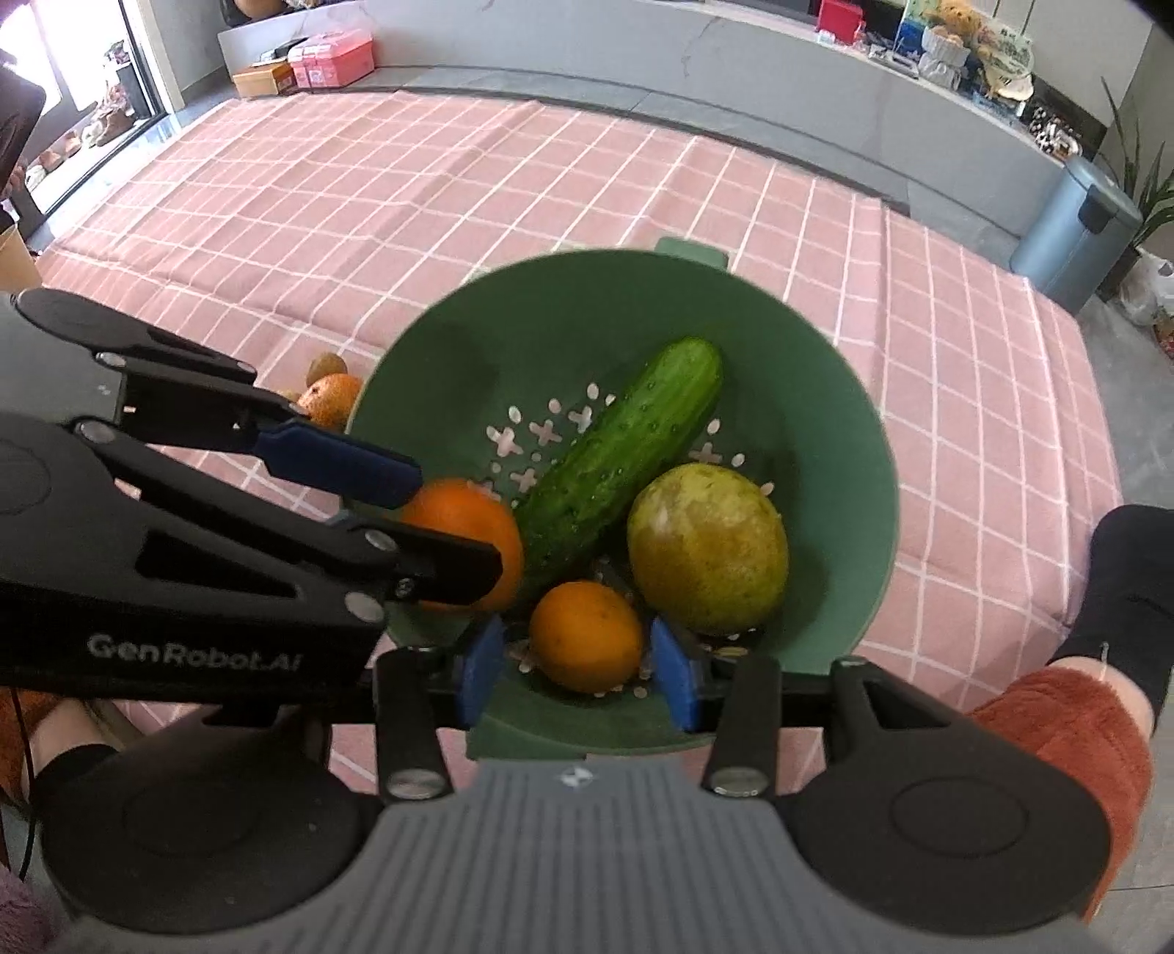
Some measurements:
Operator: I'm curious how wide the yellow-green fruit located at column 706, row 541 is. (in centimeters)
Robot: 5.9 cm
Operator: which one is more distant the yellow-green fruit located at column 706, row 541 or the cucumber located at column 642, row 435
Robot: the cucumber
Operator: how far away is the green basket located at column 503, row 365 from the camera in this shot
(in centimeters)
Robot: 24.8 cm
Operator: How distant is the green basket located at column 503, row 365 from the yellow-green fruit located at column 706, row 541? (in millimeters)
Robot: 126 mm
